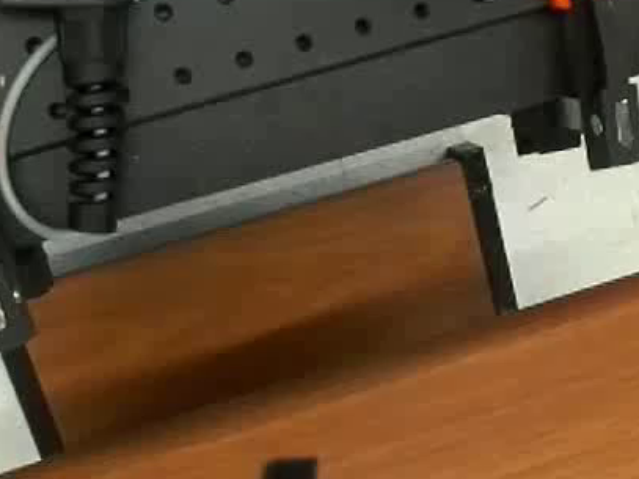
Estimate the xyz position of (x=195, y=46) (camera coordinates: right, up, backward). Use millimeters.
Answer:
(-48, 75, -475)

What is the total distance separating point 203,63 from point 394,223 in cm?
28.0

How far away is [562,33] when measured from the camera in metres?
0.507

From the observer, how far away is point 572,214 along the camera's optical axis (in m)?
1.278

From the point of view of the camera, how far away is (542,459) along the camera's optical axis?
513 mm

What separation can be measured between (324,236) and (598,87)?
0.867ft

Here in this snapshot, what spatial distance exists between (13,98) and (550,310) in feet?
0.789

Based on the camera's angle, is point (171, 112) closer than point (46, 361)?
Yes

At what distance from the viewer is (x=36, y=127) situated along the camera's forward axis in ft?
1.551

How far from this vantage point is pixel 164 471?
48.9 centimetres

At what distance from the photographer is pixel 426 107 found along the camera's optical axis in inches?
19.64

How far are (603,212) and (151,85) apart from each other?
0.896 metres

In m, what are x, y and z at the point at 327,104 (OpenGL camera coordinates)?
(0.004, 0.056, -0.492)

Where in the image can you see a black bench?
[380,85]

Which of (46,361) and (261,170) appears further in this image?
(46,361)

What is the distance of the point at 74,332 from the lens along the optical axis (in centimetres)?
72.1

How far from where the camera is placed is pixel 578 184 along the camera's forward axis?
1274 millimetres
